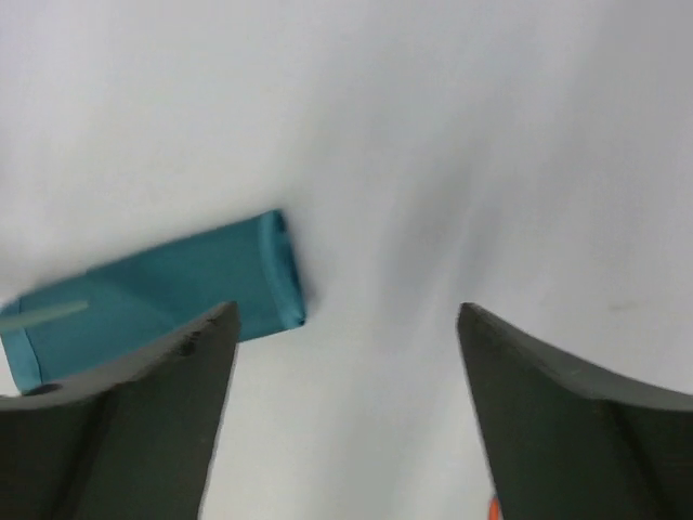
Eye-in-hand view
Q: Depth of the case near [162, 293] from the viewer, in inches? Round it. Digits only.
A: 12
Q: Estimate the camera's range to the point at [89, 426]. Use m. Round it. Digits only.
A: 0.07
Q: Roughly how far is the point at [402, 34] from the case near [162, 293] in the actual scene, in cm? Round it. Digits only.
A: 25
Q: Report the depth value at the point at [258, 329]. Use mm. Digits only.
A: 287
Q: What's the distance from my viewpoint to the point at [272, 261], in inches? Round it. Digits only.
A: 11
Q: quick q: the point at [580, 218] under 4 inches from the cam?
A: No.
